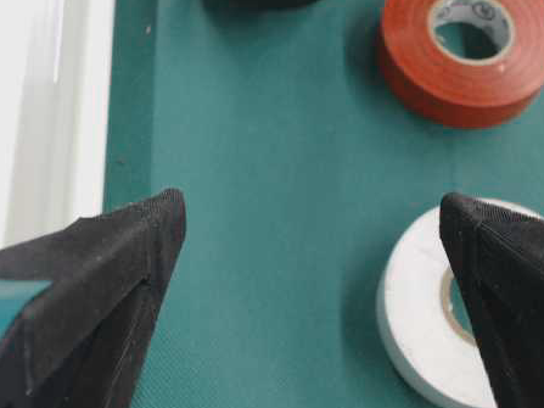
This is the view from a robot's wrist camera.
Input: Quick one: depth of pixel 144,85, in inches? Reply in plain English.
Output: Roughly 12.5 inches.
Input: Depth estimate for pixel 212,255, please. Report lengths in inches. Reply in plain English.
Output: Its depth is about 11.4 inches.
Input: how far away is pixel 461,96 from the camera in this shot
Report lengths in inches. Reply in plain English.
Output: Close to 11.8 inches.
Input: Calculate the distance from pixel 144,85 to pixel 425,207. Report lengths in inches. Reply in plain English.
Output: The distance is about 4.9 inches.
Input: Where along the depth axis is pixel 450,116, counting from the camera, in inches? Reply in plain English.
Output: It's about 12.2 inches away.
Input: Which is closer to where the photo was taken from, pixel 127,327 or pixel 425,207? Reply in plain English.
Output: Pretty sure it's pixel 127,327.
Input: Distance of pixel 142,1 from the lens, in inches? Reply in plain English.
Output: About 13.1 inches from the camera.
